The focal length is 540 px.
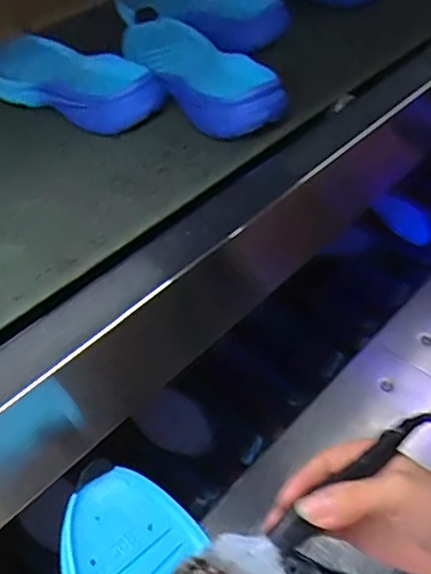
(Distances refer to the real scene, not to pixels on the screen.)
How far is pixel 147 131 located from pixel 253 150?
0.11m

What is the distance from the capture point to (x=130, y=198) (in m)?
0.43

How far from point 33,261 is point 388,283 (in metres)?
0.72

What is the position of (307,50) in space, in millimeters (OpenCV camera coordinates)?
(142, -369, 836)

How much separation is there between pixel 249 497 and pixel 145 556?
14.30 inches

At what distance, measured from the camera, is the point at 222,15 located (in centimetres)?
64.4

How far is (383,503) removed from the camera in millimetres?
296

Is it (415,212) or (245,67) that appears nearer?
(245,67)

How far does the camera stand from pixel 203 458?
76.9 cm

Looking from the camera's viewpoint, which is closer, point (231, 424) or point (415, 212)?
point (231, 424)

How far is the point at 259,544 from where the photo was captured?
11.57 inches

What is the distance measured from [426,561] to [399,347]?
1.777 feet

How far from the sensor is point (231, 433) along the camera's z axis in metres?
0.87

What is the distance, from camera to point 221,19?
64.1 cm

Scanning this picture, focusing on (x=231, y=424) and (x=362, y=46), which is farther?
(x=231, y=424)

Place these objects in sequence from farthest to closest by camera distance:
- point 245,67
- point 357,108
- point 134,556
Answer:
point 357,108 → point 245,67 → point 134,556

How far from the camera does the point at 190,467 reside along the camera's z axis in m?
0.76

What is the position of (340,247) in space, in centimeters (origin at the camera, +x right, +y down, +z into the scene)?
(21.2, -6.7, 92.2)

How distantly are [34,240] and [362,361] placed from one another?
1.774 feet

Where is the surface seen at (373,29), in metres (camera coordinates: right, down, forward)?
(0.207, -0.339, 0.706)

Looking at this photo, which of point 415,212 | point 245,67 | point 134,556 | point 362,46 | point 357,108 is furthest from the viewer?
point 415,212

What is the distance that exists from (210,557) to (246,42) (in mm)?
510

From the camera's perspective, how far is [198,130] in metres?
0.49
